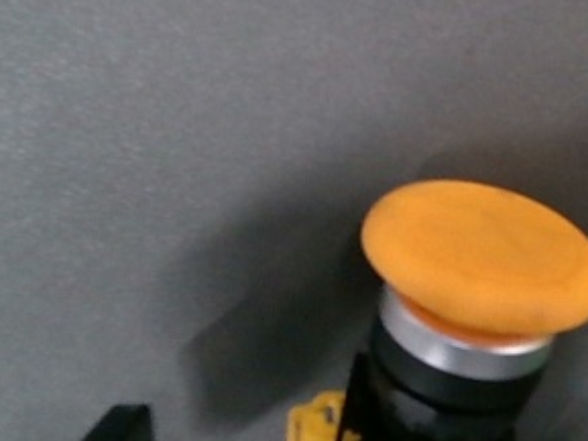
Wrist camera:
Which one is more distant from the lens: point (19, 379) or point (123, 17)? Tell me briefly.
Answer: Point (19, 379) is further.
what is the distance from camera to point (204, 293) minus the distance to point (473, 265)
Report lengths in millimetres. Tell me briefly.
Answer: Close to 38 mm.
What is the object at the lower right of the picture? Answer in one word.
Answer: Button
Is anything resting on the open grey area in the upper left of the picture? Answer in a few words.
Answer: No, nothing there
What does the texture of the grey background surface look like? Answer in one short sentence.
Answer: It is matte with a fine, slightly speckled grain.
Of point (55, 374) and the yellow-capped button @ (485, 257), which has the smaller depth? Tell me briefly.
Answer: I'd say the yellow-capped button @ (485, 257).
